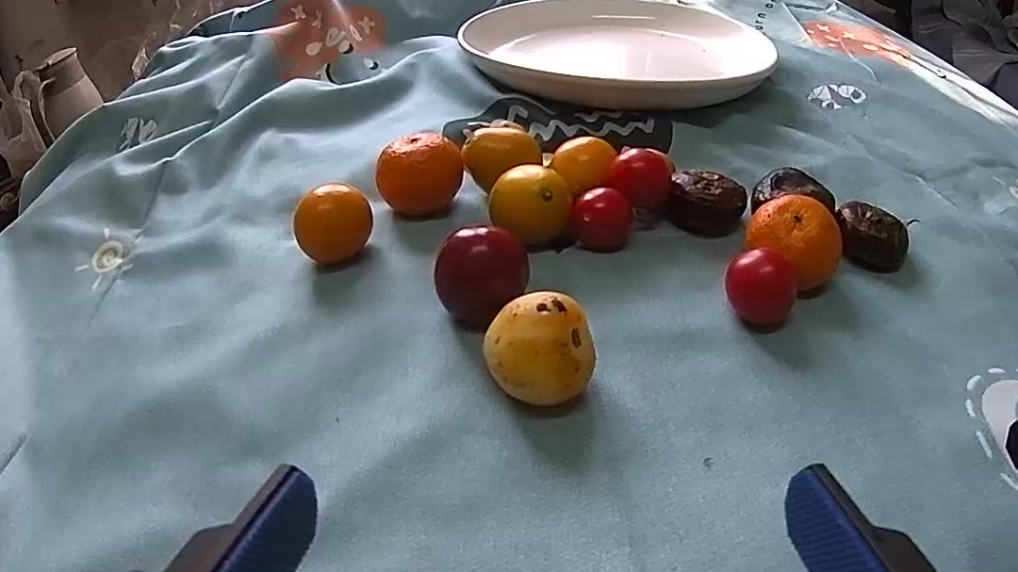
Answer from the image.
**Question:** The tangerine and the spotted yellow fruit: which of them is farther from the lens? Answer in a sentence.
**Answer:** Given the tangerine and the spotted yellow fruit, the farther one from the lens is the tangerine.

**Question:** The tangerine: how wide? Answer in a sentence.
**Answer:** Measured across, the tangerine comes to 4.5 centimeters.

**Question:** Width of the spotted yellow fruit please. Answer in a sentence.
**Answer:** The span of the spotted yellow fruit from edge to edge is 3.8 centimeters.

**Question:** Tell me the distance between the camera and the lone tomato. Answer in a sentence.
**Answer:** As far as I can tell, the lone tomato is 22.0 centimeters from the camera.

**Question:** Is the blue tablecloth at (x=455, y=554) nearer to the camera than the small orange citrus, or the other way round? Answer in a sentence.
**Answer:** When the small orange citrus and the blue tablecloth are compared by distance to the camera, the closer is the blue tablecloth.

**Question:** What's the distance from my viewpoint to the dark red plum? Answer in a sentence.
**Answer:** Measured from the camera, the dark red plum is 22.0 centimeters away.

